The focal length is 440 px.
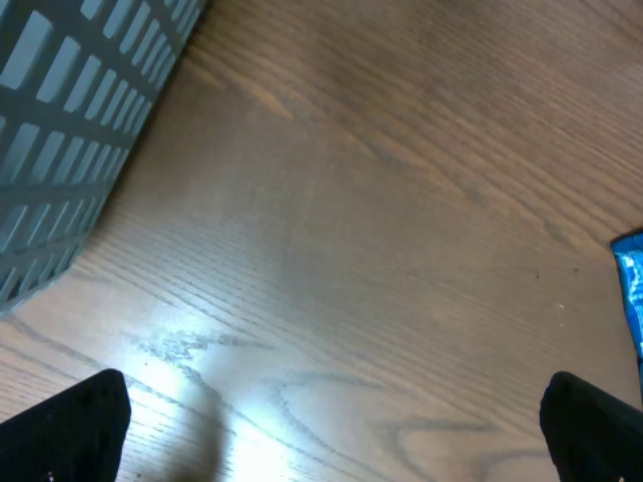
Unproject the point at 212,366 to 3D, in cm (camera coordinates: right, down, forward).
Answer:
(-9.3, 10.7, 37.3)

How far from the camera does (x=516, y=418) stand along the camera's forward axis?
15.90 inches

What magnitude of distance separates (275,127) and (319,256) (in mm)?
113

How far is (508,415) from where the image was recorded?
1.321 feet

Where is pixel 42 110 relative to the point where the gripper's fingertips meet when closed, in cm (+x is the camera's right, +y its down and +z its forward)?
(-10.7, -8.3, 7.1)

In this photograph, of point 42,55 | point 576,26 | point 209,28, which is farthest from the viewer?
point 576,26

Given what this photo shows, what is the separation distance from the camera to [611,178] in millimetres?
391

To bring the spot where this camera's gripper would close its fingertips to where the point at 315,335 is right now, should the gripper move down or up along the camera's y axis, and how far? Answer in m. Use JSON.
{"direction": "down", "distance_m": 0.048}

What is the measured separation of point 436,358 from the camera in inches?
15.39

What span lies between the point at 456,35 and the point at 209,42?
0.20 m

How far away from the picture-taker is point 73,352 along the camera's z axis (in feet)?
1.19

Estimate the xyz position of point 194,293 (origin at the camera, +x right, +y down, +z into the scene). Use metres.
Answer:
(-0.105, 0.044, 0.366)

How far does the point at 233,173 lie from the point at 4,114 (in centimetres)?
21.7

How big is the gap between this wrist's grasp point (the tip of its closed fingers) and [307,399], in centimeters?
30.7

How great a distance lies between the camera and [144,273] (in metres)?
0.36

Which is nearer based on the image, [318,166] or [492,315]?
[318,166]

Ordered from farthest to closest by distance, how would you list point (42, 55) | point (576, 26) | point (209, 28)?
1. point (576, 26)
2. point (209, 28)
3. point (42, 55)

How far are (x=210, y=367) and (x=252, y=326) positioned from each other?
0.05 meters

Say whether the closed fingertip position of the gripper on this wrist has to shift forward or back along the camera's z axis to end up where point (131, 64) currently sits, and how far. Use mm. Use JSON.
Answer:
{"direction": "forward", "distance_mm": 135}

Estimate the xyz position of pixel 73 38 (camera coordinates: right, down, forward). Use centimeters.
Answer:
(-9.2, -7.5, 16.2)

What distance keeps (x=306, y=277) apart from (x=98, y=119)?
0.20 meters

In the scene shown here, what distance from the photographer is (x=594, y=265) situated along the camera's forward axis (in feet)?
1.30

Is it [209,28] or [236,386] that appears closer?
[209,28]

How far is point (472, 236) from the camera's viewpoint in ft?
1.26

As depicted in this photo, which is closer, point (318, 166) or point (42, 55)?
point (42, 55)

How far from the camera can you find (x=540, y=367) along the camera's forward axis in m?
0.40

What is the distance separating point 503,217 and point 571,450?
0.33 m
